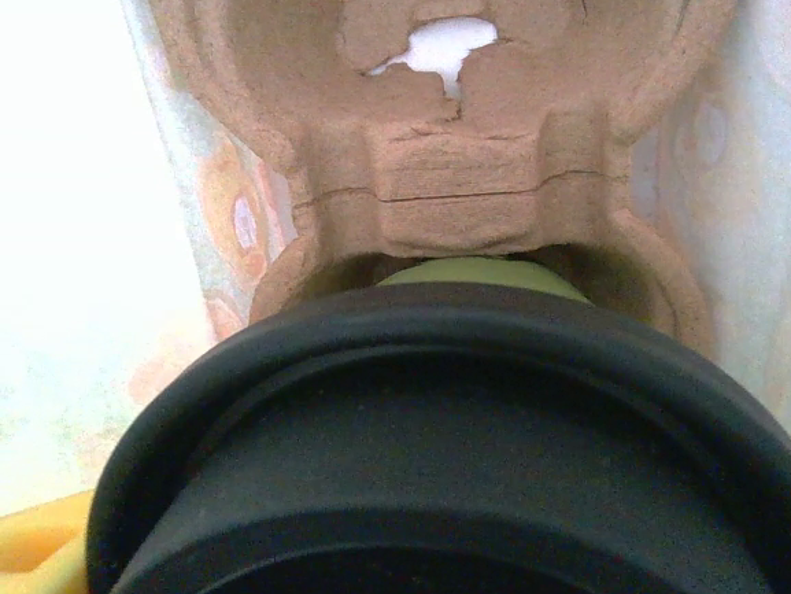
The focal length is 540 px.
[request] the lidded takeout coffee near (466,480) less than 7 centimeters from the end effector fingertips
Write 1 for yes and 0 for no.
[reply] 1
